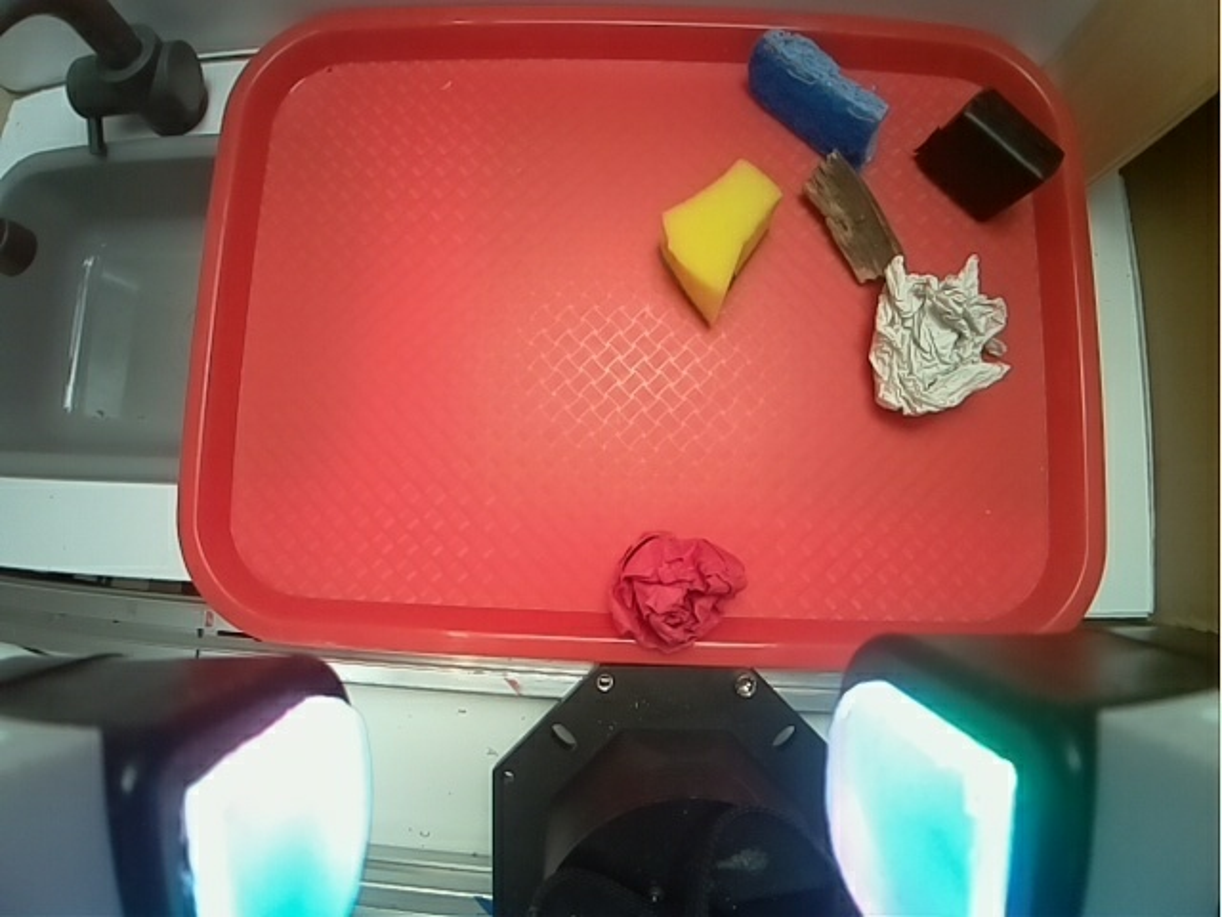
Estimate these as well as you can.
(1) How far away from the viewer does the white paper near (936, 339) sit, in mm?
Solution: 276 millimeters
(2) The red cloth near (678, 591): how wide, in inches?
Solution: 1.9 inches
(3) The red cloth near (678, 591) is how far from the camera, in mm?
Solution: 263 millimeters
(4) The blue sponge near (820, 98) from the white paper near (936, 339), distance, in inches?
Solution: 4.9 inches
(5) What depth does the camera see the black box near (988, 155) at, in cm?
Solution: 26.7 centimeters
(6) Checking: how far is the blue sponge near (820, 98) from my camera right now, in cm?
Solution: 28.4 centimeters
